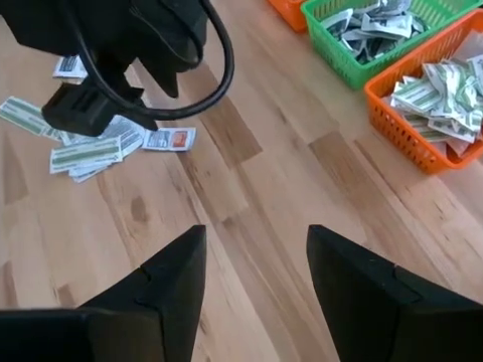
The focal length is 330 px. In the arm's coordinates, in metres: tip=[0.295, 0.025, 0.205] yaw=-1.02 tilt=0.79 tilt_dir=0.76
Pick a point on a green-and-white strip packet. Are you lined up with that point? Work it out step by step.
Green-and-white strip packet: pixel (100, 152)
Going straight down, the gripper lands at: (289, 291)
Error right in the image ≈ -0.213 m
Error up in the image ≈ 0.160 m
Image right, in the arm's axes = (cos(yaw), sin(yaw)) = (cos(-1.02), sin(-1.02)) = (0.523, -0.852)
Image up, in the arm's axes = (-sin(yaw), cos(yaw)) = (0.852, 0.523)
Move = error right × image right + error up × image up = -0.213 × (0.523, -0.852) + 0.160 × (0.852, 0.523) = (0.025, 0.265) m
Target = tip + move = (0.295, 0.025) + (0.025, 0.265) = (0.320, 0.290) m
Distance to move = √(0.025² + 0.265²) = 0.266 m
Lined up (within 0.02 m)? 0.266 ≥ 0.02, so no
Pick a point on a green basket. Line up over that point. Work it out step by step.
Green basket: pixel (355, 74)
Going straight down, the gripper lands at: (289, 291)
Error right in the image ≈ 0.085 m
Error up in the image ≈ 0.212 m
Image right, in the arm's axes = (cos(yaw), sin(yaw)) = (cos(-1.02), sin(-1.02)) = (0.523, -0.852)
Image up, in the arm's axes = (-sin(yaw), cos(yaw)) = (0.852, 0.523)
Move = error right × image right + error up × image up = 0.085 × (0.523, -0.852) + 0.212 × (0.852, 0.523) = (0.225, 0.038) m
Target = tip + move = (0.295, 0.025) + (0.225, 0.038) = (0.520, 0.063) m
Distance to move = √(0.225² + 0.038²) = 0.228 m
Lined up before moving (within 0.02 m)? 0.228 ≥ 0.02, so no
